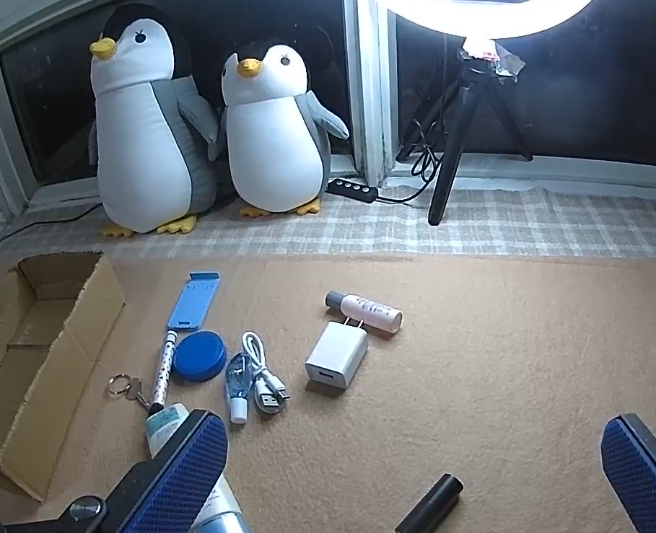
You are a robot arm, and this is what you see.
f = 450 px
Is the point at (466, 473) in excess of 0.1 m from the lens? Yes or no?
Yes.
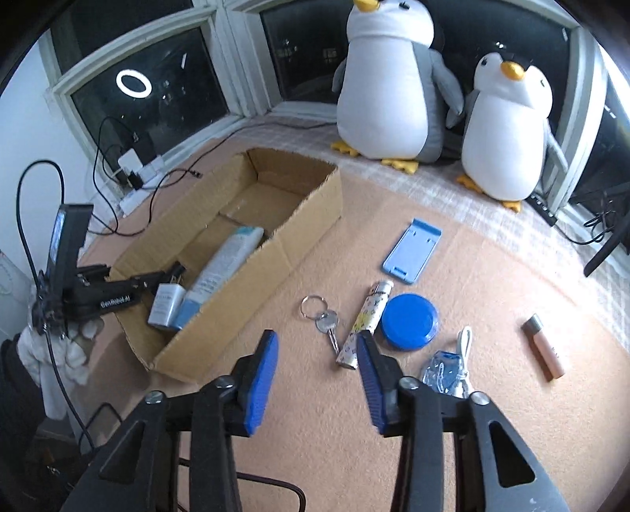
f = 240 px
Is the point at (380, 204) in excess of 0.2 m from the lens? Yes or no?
Yes.
